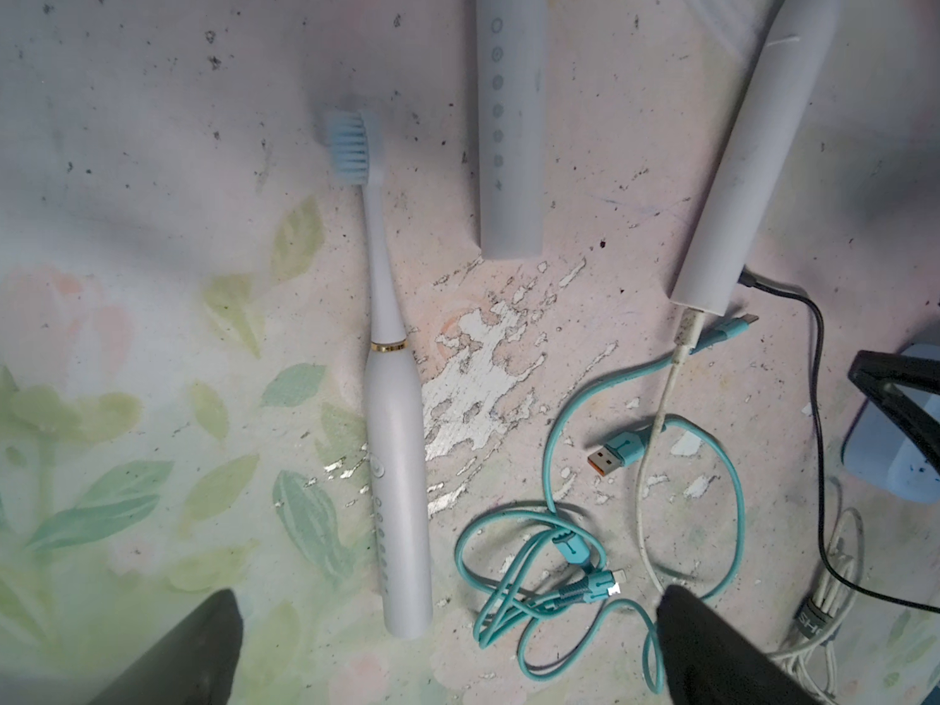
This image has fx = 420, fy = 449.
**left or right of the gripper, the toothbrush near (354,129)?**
left

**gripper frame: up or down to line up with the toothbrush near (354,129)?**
up

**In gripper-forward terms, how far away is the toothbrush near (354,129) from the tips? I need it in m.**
0.090

